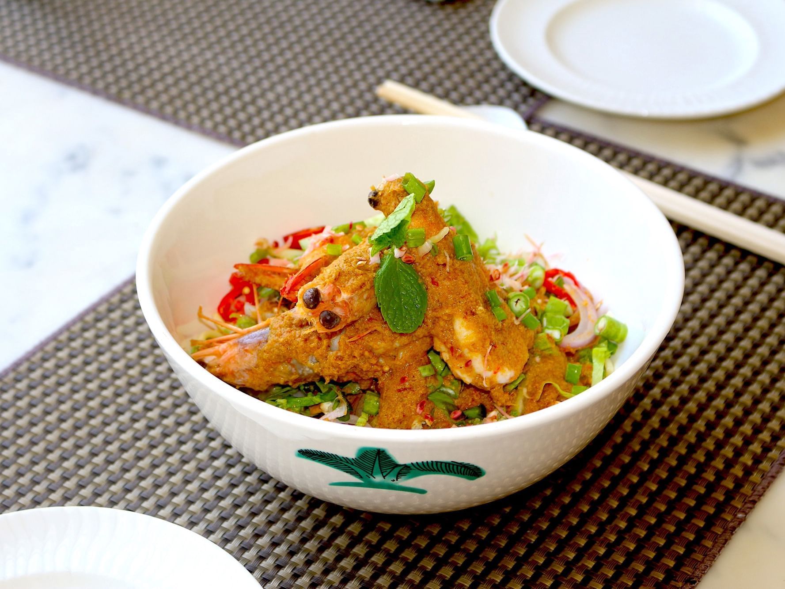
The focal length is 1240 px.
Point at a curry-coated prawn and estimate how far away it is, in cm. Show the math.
Position in the image: (309, 353)
Edges: (204, 359), (430, 342)
Apparent size = sqrt((430 - 204)^2 + (359 - 342)^2) = 227 px
Physical size ≈ 7.5 cm
Distance = focal length * physical size / apparent size = 1240 * 7.5 / 227 = 41.0 cm
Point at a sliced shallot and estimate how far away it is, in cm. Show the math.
Position in the image: (585, 318)
Edges: (571, 280), (582, 347)
Apparent size = sqrt((582 - 571)^2 + (347 - 280)^2) = 68 px
Physical size ≈ 2.4 cm
Distance = focal length * physical size / apparent size = 1240 * 2.4 / 68 = 43.8 cm
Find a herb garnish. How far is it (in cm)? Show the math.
Position in the image: (400, 294)
Edges: (388, 218), (410, 332)
Apparent size = sqrt((410 - 388)^2 + (332 - 218)^2) = 116 px
Physical size ≈ 3.7 cm
Distance = focal length * physical size / apparent size = 1240 * 3.7 / 116 = 39.6 cm
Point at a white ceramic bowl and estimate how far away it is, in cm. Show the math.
Position in the image: (490, 202)
Edges: (140, 292), (682, 288)
Apparent size = sqrt((682 - 140)^2 + (292 - 288)^2) = 542 px
Physical size ≈ 19.8 cm
Distance = focal length * physical size / apparent size = 1240 * 19.8 / 542 = 45.3 cm
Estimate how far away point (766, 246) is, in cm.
50.4
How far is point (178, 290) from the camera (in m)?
0.453
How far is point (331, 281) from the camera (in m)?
0.398
